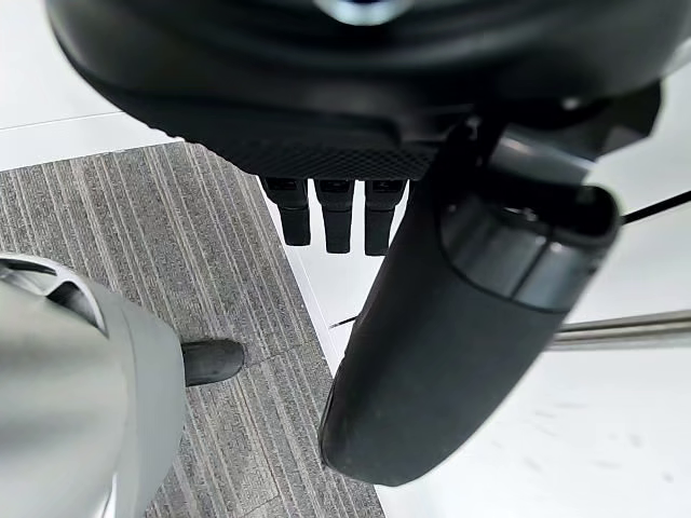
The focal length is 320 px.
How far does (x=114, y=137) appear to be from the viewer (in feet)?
1.818

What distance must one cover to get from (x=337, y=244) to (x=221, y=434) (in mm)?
516

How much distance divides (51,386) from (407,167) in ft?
0.498

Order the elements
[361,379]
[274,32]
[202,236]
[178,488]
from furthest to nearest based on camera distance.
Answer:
[202,236] → [178,488] → [361,379] → [274,32]

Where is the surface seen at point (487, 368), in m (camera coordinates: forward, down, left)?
(0.061, 0.018, -0.024)

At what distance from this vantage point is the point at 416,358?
61 millimetres

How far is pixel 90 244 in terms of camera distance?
55.8 cm

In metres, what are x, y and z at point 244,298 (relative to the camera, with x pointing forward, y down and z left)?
(0.615, 0.048, 0.223)

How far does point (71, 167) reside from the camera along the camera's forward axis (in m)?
0.575

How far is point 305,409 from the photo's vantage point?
58.6cm

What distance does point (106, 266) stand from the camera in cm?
55.8

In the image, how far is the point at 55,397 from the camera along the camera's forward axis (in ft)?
0.392

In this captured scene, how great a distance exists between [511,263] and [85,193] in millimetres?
750

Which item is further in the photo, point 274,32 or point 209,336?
point 209,336

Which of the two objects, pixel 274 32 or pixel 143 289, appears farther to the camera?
pixel 143 289

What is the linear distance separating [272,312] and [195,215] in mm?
239

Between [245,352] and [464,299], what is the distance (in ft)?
1.997

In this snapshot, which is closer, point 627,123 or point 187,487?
point 627,123

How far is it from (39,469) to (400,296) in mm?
141

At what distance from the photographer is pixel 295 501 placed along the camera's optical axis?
0.554 m

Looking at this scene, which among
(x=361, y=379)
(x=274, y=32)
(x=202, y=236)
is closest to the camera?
(x=274, y=32)

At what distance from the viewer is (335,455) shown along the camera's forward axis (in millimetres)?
85

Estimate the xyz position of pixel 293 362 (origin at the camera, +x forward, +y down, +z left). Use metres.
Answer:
(0.603, 0.167, 0.127)
